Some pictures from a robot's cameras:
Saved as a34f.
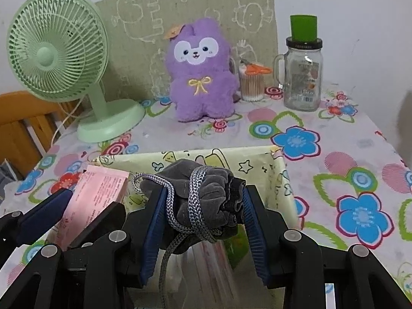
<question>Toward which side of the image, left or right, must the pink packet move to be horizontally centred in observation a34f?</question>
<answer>right</answer>
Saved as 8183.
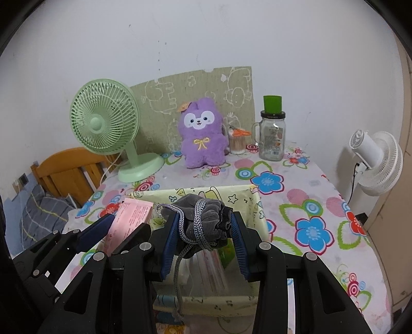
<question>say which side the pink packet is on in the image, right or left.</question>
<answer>left</answer>
